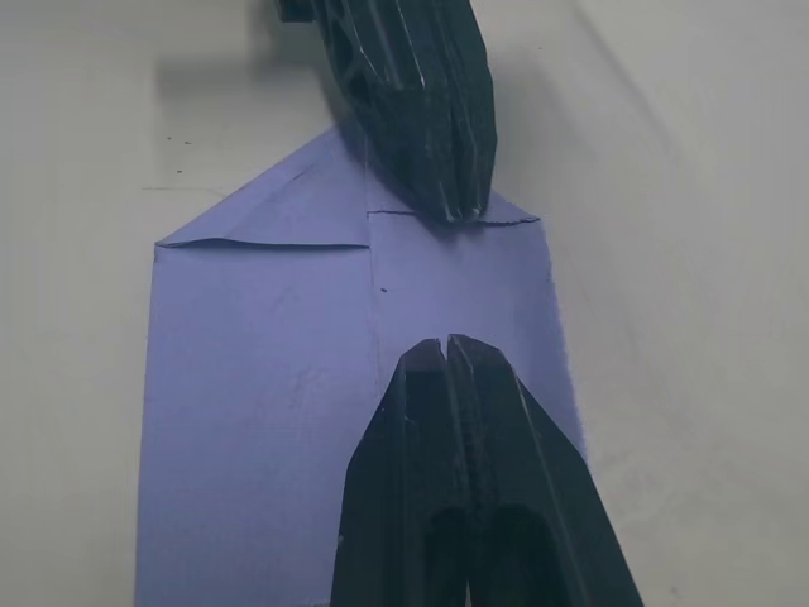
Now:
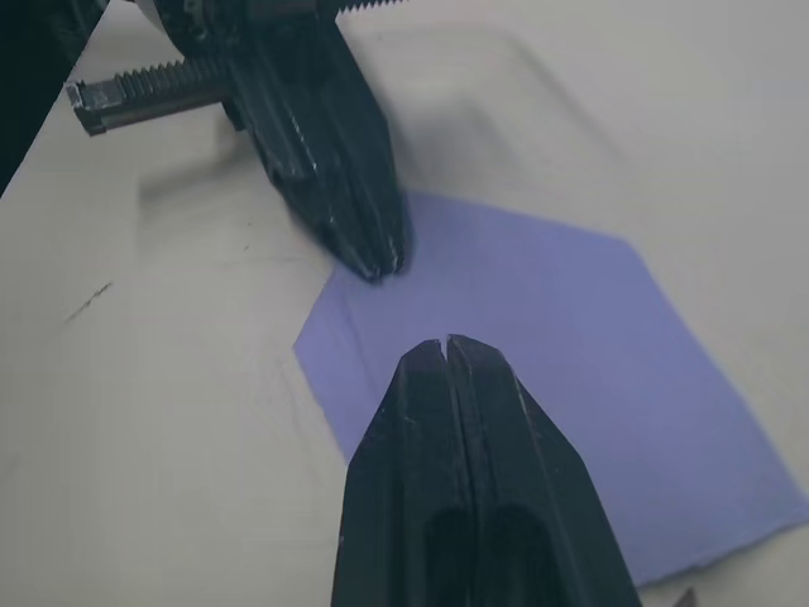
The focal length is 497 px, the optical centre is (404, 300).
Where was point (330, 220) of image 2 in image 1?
moved
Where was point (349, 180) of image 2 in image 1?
moved
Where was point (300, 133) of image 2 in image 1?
moved
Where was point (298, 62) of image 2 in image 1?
out of view
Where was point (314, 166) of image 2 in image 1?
moved
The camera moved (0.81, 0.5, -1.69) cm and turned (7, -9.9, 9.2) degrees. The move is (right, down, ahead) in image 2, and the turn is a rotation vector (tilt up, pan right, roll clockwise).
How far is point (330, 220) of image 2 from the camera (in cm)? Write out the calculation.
Same point in image 1: it moved, so can't triangulate
Estimated depth ≈ 12.3 cm
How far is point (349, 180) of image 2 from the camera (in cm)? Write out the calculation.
Same point in image 1: it moved, so can't triangulate
Estimated depth ≈ 12.3 cm
